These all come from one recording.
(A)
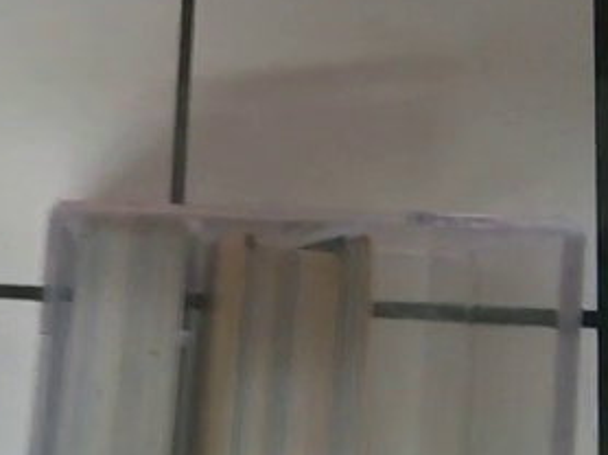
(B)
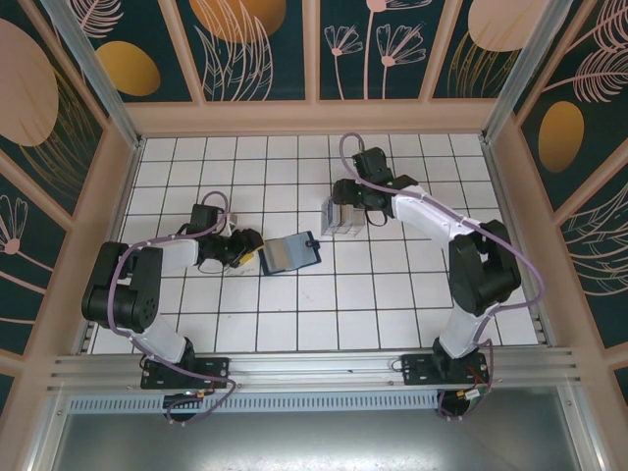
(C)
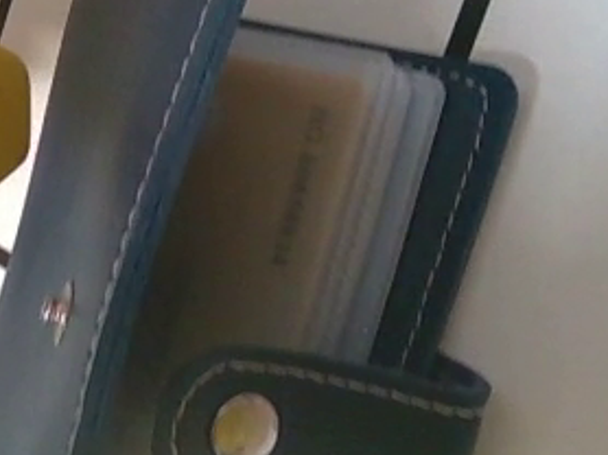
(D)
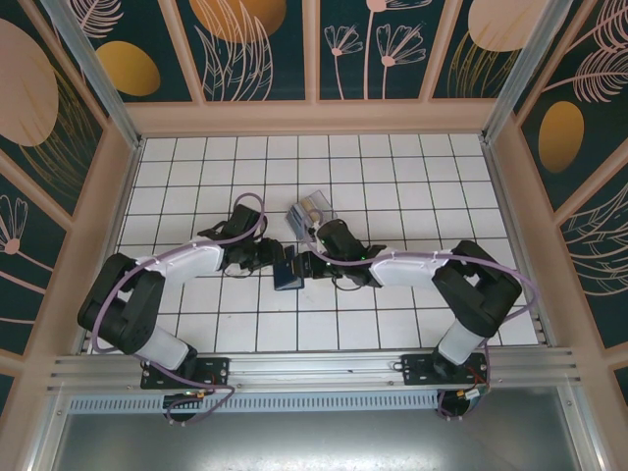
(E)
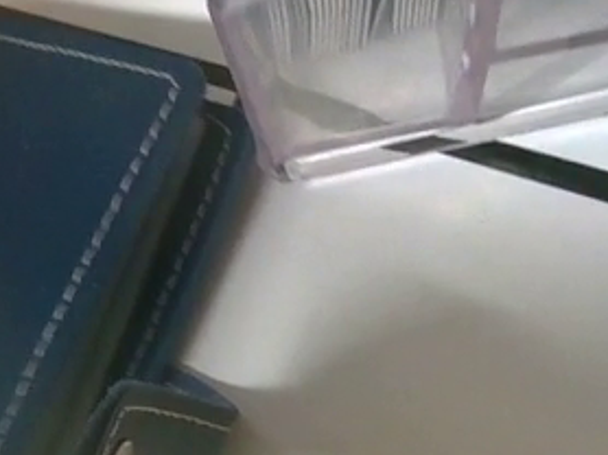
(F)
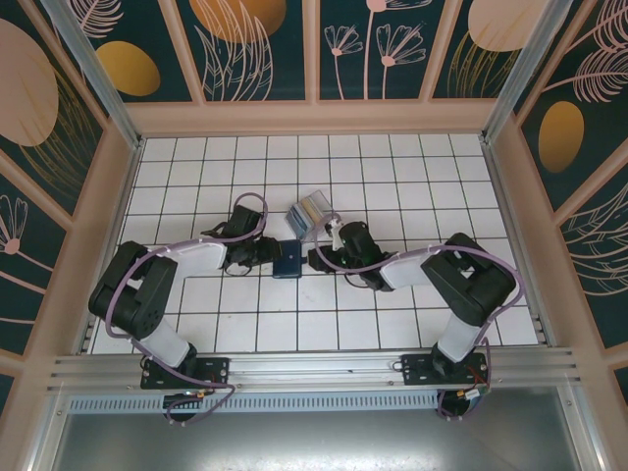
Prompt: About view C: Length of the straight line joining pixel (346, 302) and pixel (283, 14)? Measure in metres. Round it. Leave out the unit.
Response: 0.05

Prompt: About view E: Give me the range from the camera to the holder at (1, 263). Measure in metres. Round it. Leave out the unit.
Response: 0.13

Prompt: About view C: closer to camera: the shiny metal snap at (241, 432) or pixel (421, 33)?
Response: shiny metal snap at (241, 432)

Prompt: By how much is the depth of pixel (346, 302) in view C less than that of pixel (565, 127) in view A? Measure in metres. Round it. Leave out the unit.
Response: 0.08

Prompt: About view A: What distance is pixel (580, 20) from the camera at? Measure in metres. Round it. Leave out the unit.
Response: 0.21

